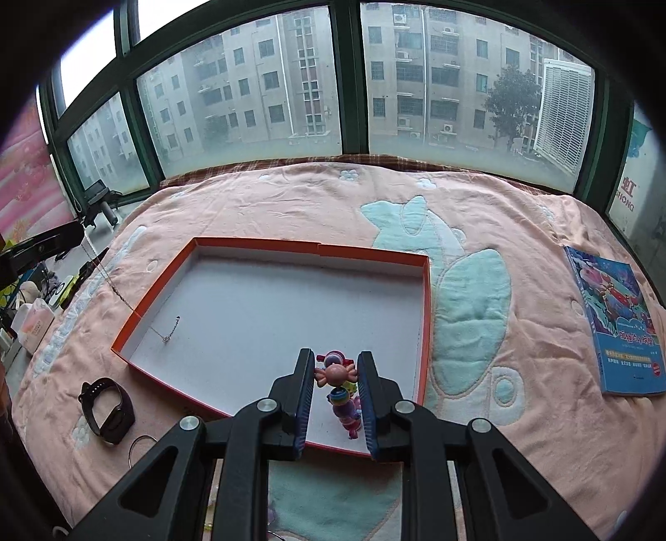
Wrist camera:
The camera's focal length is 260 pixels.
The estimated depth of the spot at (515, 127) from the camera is 37 cm.
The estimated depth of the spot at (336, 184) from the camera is 43 cm.
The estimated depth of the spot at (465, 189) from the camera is 39 cm.
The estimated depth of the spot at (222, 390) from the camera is 19 cm.
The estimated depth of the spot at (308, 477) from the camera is 14 cm.
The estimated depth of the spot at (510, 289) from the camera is 24 cm.
